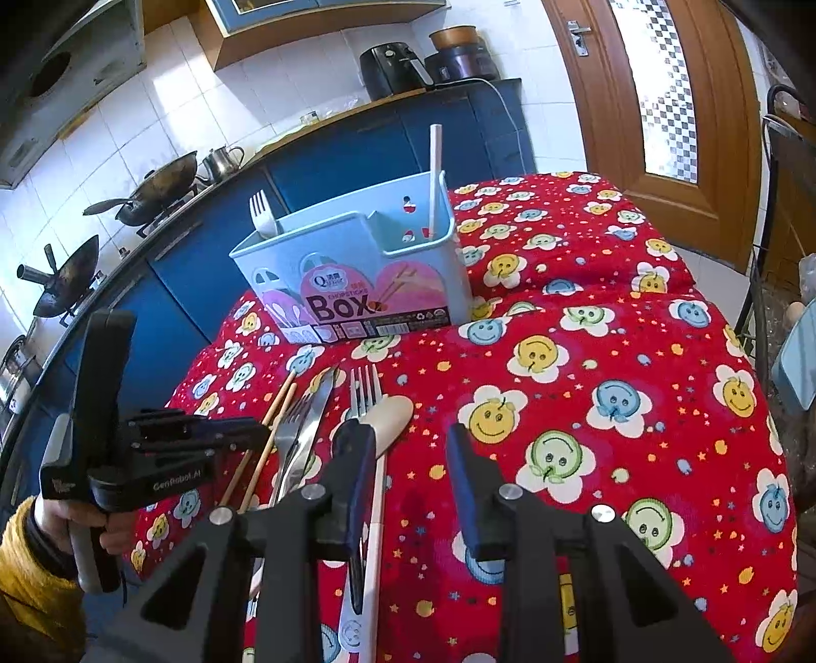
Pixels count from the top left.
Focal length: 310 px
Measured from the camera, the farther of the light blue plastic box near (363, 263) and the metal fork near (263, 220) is the metal fork.
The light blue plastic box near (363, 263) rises 4.1 in from the table.
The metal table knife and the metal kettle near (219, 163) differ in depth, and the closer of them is the metal table knife.
